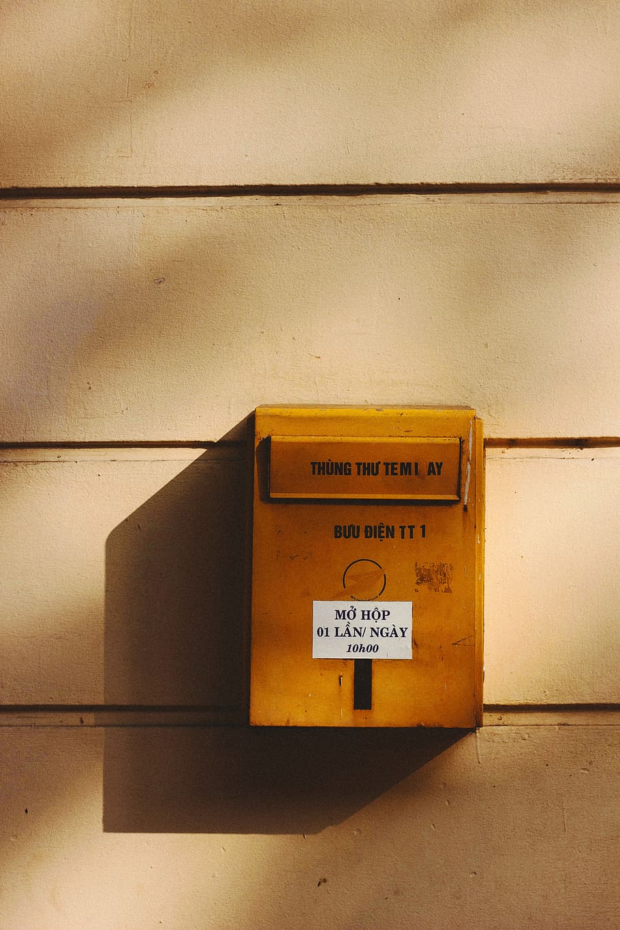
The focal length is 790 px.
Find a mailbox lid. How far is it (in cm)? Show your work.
Position in the image: (365, 469)
Edges: (270, 467), (458, 469)
Apparent span = √((458 − 270)² + (469 − 467)²) = 188 px
True span ≈ 23.9 cm
Distance = focal length × true span ÷ apparent span = 790 × 23.9 ÷ 188 = 100.4 cm
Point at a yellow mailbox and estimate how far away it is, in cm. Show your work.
Position in the image: (367, 568)
Edges: (364, 725), (367, 409)
Apparent span = √((367 − 364)² + (725 − 409)²) = 316 px
True span ≈ 40.2 cm
Distance = focal length × true span ÷ apparent span = 790 × 40.2 ÷ 316 = 100.5 cm
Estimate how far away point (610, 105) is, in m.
1.150
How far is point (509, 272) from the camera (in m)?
1.156
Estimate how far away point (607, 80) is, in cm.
114.9
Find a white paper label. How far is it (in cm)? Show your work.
Position in the image: (362, 629)
Edges: (313, 629), (411, 629)
Apparent span = 411 − 313 = 98 px
True span ≈ 12.5 cm
Distance = focal length × true span ÷ apparent span = 790 × 12.5 ÷ 98 = 100.8 cm
